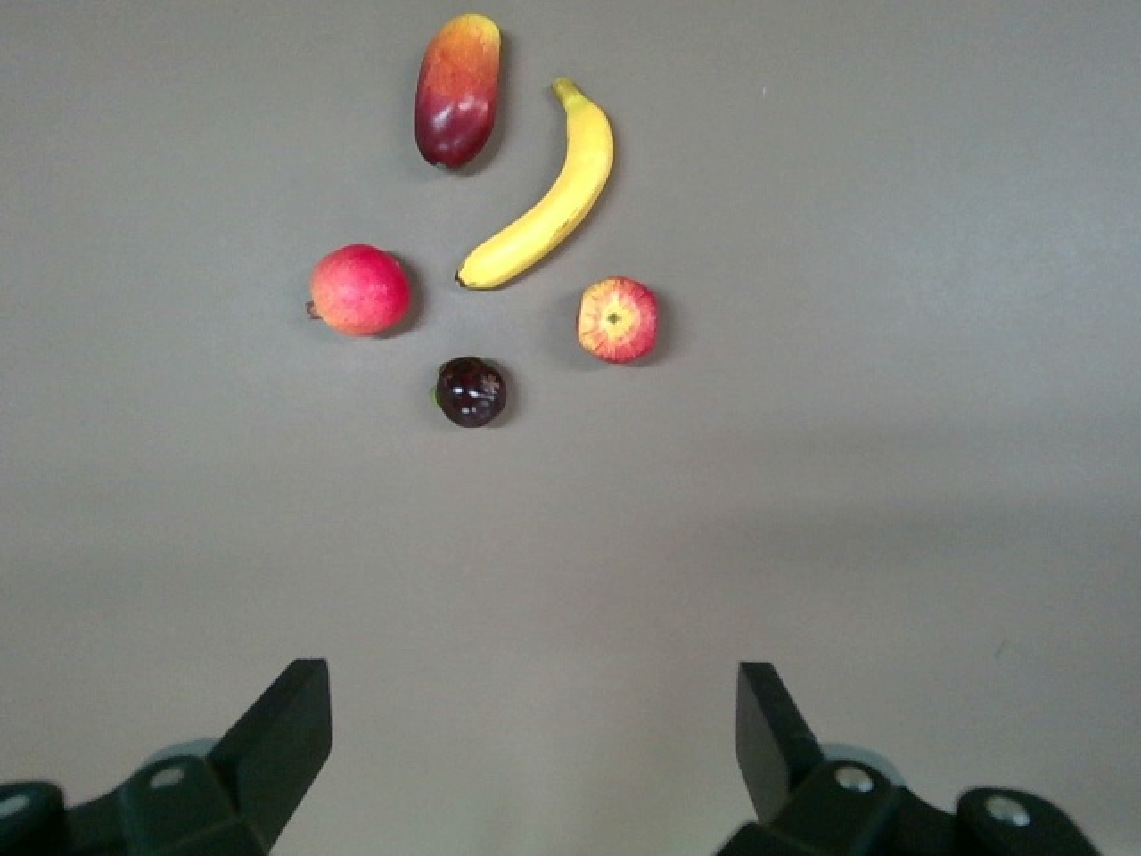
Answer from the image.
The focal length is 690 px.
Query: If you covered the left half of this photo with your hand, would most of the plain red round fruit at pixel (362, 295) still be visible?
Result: no
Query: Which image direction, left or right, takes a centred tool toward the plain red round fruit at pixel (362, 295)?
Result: left
